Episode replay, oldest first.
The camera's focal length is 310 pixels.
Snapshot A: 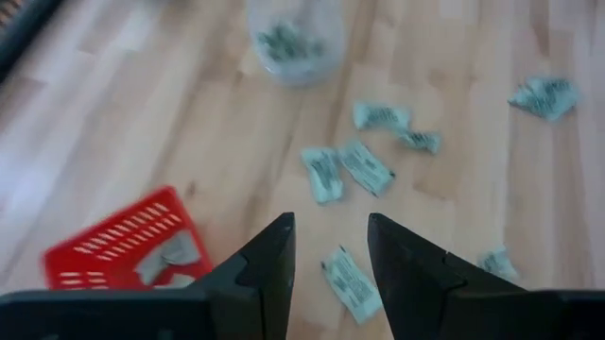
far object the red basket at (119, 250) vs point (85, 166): point (85, 166)
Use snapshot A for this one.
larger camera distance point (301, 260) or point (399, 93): point (399, 93)
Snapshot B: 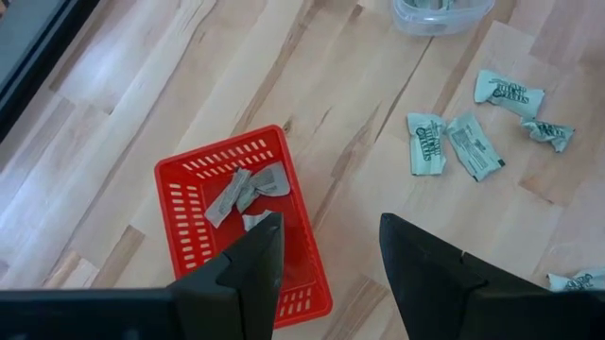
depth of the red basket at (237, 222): 293 mm
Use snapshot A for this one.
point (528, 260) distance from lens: 275 mm
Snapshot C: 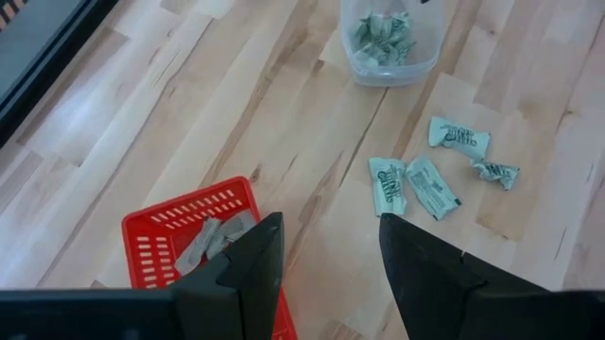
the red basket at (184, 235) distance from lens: 304 mm
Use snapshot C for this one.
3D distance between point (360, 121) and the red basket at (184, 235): 216 mm
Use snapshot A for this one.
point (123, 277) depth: 279 mm
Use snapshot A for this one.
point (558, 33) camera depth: 367 mm
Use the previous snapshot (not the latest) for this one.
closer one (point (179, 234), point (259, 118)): point (179, 234)
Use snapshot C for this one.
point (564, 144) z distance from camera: 310 mm
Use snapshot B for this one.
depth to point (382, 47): 312 mm
